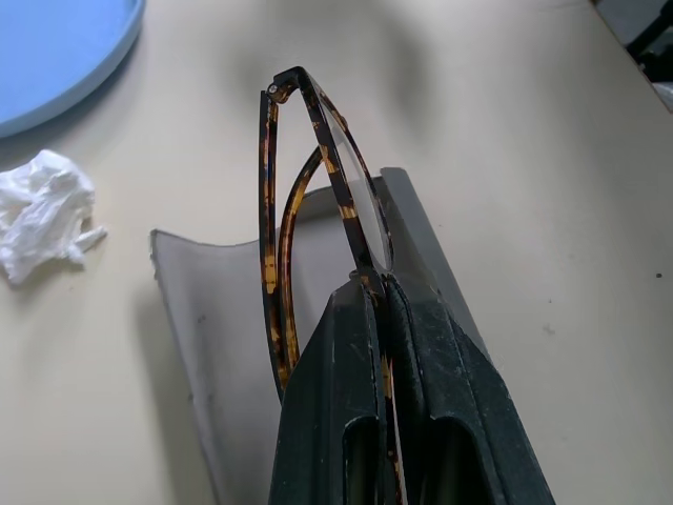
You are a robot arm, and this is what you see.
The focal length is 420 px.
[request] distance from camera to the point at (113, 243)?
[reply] Roughly 19.8 centimeters from the viewpoint.
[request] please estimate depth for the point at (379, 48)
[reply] 23.5 centimeters.
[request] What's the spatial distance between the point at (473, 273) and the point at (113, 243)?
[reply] They're about 17.1 centimeters apart.
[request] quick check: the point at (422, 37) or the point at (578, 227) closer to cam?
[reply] The closer one is the point at (578, 227).
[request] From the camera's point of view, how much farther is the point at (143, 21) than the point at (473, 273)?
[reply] That's about 5.0 centimeters.
